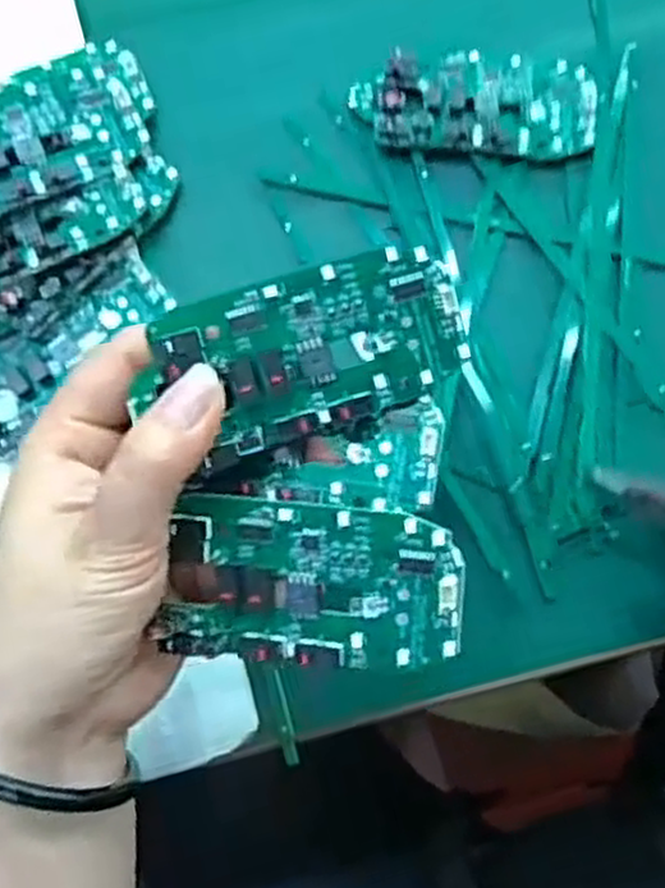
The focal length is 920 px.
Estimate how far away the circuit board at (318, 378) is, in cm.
26.6
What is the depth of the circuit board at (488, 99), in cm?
37.1
